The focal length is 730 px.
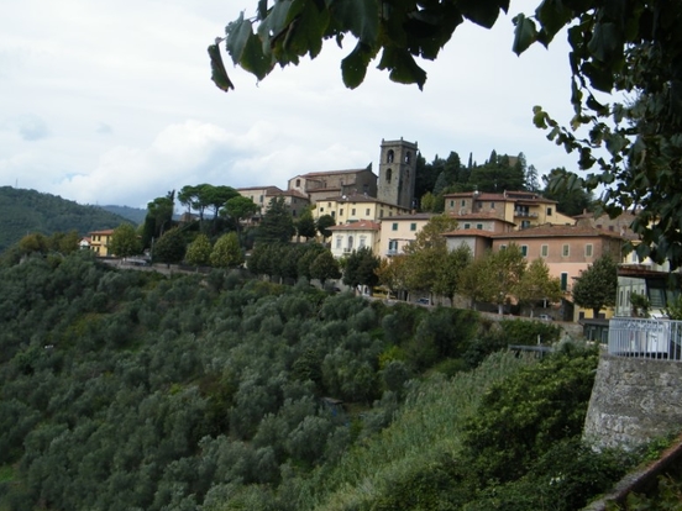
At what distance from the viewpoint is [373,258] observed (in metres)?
45.9

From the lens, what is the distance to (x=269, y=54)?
169 centimetres

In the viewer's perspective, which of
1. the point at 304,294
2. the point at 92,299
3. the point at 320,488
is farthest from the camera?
the point at 92,299

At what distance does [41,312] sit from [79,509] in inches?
965

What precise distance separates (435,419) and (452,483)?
8.01 m

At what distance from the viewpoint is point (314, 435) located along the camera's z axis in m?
27.7

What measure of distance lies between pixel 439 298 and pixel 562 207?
21981mm

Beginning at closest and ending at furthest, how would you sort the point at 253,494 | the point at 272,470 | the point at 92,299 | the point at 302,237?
the point at 253,494 → the point at 272,470 → the point at 92,299 → the point at 302,237

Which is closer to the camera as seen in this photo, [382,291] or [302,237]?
[382,291]

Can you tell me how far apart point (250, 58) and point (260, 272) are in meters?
51.8

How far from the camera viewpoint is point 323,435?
27.8 meters

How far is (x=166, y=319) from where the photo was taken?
4560cm

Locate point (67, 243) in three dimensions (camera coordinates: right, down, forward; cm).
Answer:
(-2435, -104, 6552)

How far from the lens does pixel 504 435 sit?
12.6 m

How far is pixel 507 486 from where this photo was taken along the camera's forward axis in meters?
9.31

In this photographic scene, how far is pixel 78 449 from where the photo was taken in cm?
3244

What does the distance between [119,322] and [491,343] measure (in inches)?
958

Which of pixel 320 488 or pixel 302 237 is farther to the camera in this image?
pixel 302 237

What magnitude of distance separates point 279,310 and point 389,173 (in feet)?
117

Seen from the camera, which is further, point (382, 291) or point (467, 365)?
point (382, 291)

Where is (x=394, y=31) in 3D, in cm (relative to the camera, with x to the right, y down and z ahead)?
(12, -52, 170)

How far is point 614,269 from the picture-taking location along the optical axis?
33.1m

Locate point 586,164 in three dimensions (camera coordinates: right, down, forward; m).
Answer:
(1.53, -0.57, 4.55)
